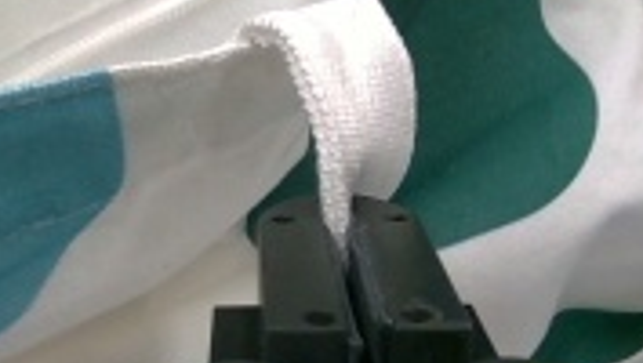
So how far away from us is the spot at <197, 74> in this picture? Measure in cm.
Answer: The distance between the lens and the spot at <197, 74> is 12.1 cm.
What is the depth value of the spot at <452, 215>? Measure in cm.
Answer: The camera sees the spot at <452, 215> at a depth of 18.6 cm.
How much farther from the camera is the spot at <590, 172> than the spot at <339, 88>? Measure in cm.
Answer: The depth of the spot at <590, 172> exceeds that of the spot at <339, 88> by 7.5 cm.
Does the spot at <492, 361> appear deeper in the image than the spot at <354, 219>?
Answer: no
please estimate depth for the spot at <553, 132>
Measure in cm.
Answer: The camera is separated from the spot at <553, 132> by 19.7 cm.
